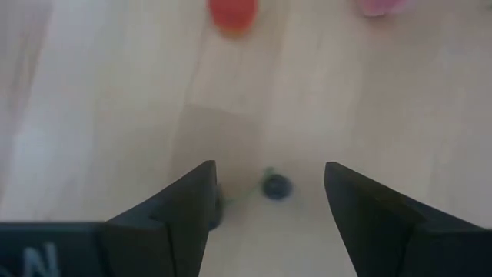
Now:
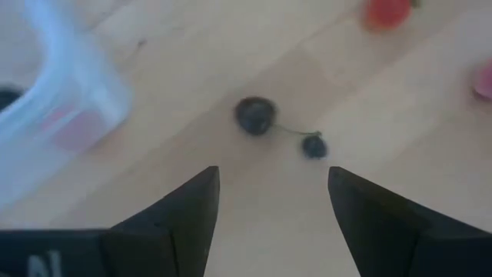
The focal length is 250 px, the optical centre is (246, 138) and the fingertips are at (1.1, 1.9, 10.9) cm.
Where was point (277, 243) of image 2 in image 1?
out of view
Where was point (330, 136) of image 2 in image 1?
[283, 165]
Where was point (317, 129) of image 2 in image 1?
[267, 166]
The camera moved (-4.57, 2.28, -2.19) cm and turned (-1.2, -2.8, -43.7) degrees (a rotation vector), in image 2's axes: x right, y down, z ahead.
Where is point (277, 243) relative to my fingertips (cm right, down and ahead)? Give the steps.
In image 1: out of view, so can't triangulate
Estimated depth ~ 15.4 cm
Right of the camera = (x - centre x) * depth / focal length = (277 - 246) * 15.4 / 250 = 1.9 cm
Down from the camera = (y - centre y) * depth / focal length = (243 - 138) * 15.4 / 250 = 6.5 cm
From the fingertips = (right, down, depth) - fingertips = (1.9, 6.5, 15.4) - (1.1, 1.9, 10.9) = (0.8, 4.6, 4.5) cm
If I closed now, would that point be between the fingertips? no
